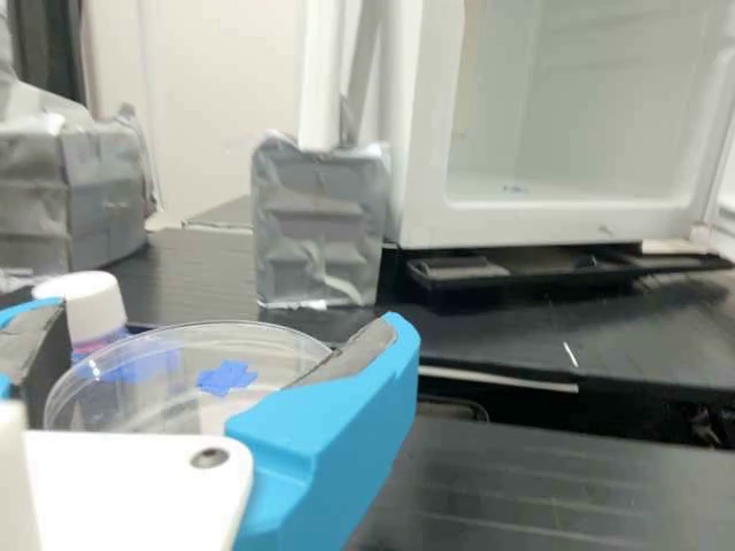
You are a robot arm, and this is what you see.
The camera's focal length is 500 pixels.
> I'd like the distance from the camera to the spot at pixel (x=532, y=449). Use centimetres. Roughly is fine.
From the viewpoint of this photo, the spot at pixel (x=532, y=449) is 21 centimetres away.
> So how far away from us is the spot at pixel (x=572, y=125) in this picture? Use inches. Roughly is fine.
The spot at pixel (x=572, y=125) has a depth from the camera of 24 inches.
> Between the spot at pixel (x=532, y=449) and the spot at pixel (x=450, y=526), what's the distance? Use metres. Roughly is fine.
The distance from the spot at pixel (x=532, y=449) to the spot at pixel (x=450, y=526) is 0.06 metres.
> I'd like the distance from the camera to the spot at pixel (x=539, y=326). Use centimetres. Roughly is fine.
The spot at pixel (x=539, y=326) has a depth from the camera of 35 centimetres.
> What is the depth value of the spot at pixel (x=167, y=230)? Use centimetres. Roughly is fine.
The spot at pixel (x=167, y=230) is at a depth of 57 centimetres.
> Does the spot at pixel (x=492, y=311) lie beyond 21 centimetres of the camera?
Yes
